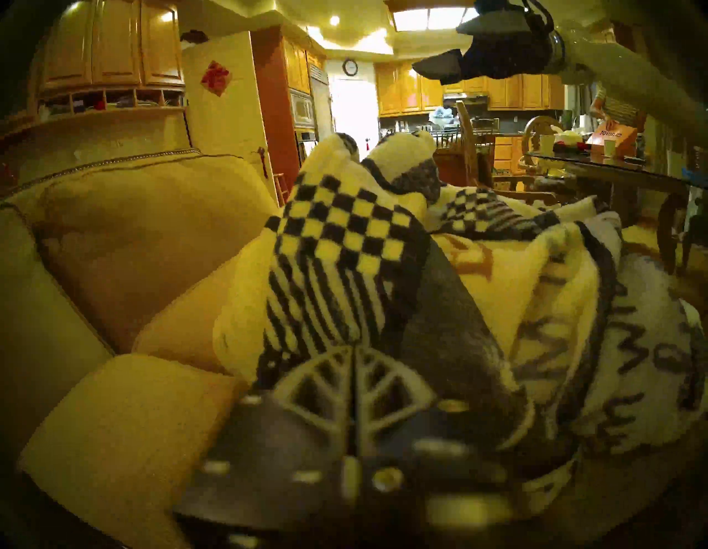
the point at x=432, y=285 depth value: 12.1 centimeters
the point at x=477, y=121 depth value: 346.7 centimeters
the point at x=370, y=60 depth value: 451.2 centimeters
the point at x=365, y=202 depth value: 14.2 centimeters
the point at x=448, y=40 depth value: 400.2 centimeters
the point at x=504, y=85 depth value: 432.5 centimeters
